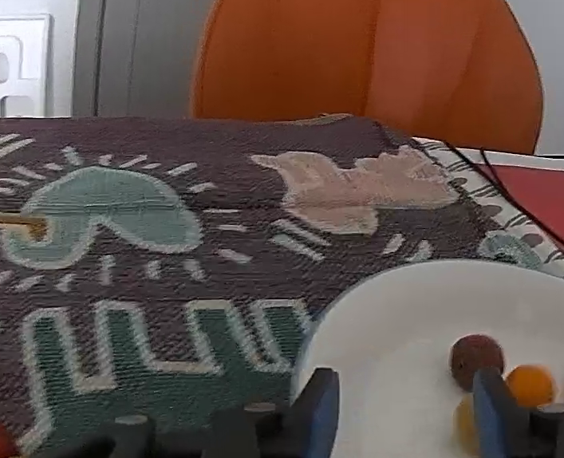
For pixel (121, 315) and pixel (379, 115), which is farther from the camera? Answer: Pixel (379, 115).
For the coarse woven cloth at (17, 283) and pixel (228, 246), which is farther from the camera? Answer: Pixel (228, 246).
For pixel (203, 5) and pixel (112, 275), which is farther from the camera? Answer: Pixel (203, 5).
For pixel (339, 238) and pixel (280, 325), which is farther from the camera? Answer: Pixel (339, 238).
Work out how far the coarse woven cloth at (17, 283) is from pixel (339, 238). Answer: 18.7 cm.
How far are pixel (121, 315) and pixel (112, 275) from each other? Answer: 3.3 cm.
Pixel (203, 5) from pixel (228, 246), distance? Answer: 140.1 cm.
